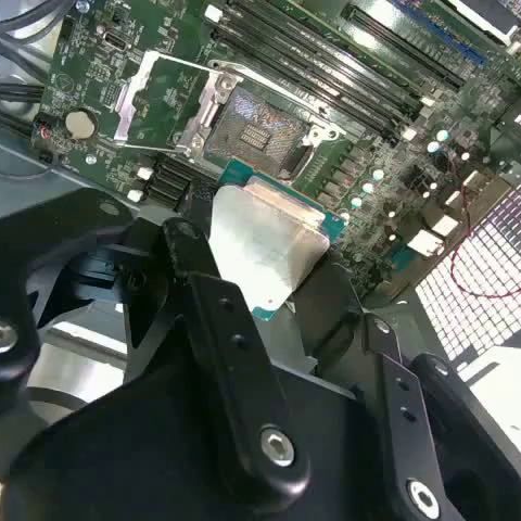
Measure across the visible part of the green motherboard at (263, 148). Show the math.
Physical size ≈ 33.0 cm
Endpoints: (36, 148), (490, 148)
Size in pixels = 490 − 36 = 454 px
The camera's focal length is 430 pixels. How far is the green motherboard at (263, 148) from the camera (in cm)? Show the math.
Distance = focal length × physical size / size in pixels = 430 × 33.0 / 454 = 31.3 cm
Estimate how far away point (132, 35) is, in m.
0.272
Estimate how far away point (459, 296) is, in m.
0.293
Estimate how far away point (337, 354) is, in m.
0.118
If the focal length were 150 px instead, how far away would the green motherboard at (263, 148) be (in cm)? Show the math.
Distance = focal length × physical size / size in pixels = 150 × 33.0 / 454 = 10.9 cm
